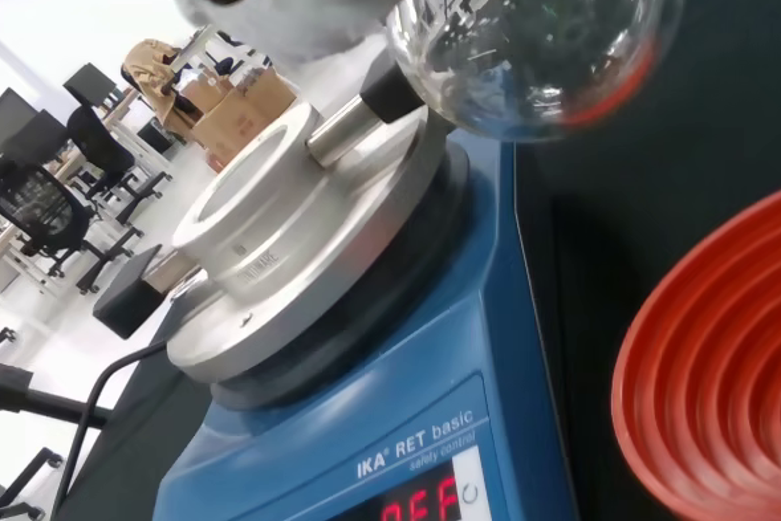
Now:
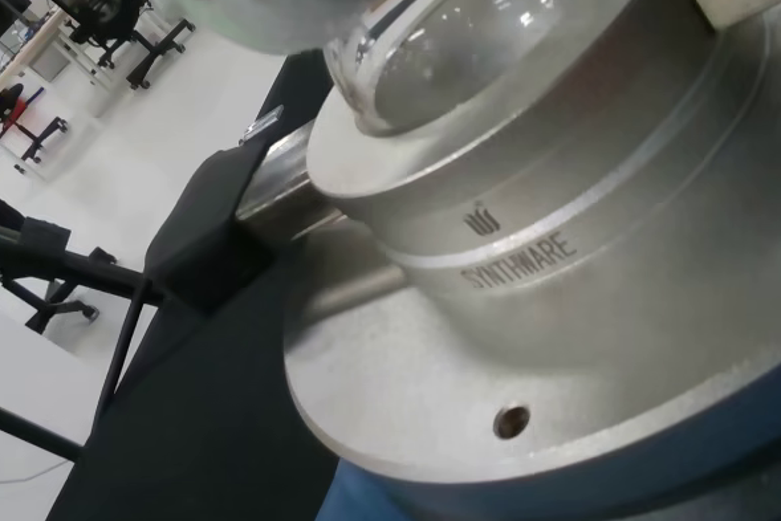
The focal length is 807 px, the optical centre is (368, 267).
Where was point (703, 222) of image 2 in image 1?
[318, 238]
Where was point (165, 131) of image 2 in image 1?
hidden
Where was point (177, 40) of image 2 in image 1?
[125, 246]
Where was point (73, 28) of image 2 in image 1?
[24, 242]
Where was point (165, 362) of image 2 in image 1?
[108, 457]
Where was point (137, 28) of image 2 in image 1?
[87, 238]
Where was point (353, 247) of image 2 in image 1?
[204, 290]
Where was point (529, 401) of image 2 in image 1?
[254, 312]
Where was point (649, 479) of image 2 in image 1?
[292, 328]
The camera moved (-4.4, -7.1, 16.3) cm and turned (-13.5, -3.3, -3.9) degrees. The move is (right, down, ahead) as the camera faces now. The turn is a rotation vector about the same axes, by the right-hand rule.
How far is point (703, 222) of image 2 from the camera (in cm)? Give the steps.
Match in image 1: (318, 238)
Lens distortion: small
With the camera's turn undone = (318, 238) rotated by (13.5, 3.3, 3.9) degrees = (373, 41)
Parallax in x = 373 - 703 = -330 px
Pixels from centre = 373 - 368 = 5 px
Depth = (focal length · move right - pixels from centre · move ahead) / parallax = (807 · (-4.4) - 5 · 16.3) / (-330) = (-3550.8 - 81.5) / (-330) = -3632.3 / (-330) = 11.0 cm
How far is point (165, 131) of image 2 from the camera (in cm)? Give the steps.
Match in image 1: hidden, so can't triangulate
Depth by eye ≈ 385.9 cm
